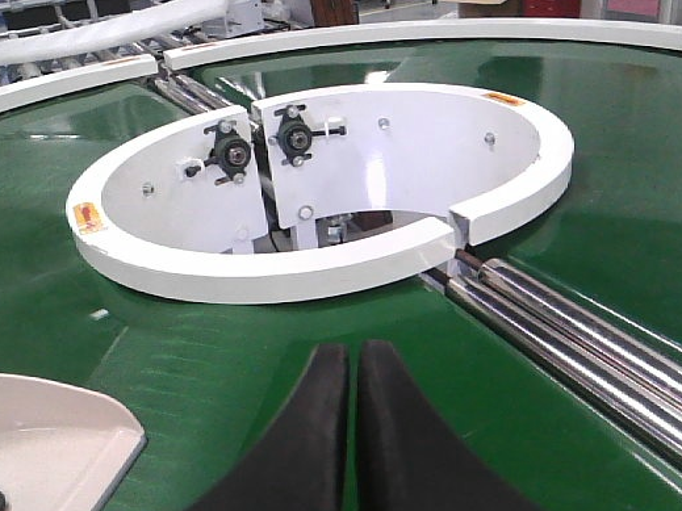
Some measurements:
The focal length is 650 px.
(1) Give me the range from the camera to point (3, 239).
Solution: 31.1 inches
(2) Give me the range from the camera to point (396, 480).
Solution: 3.0 inches
(3) Give me the range from the camera to point (196, 377).
Solution: 21.0 inches
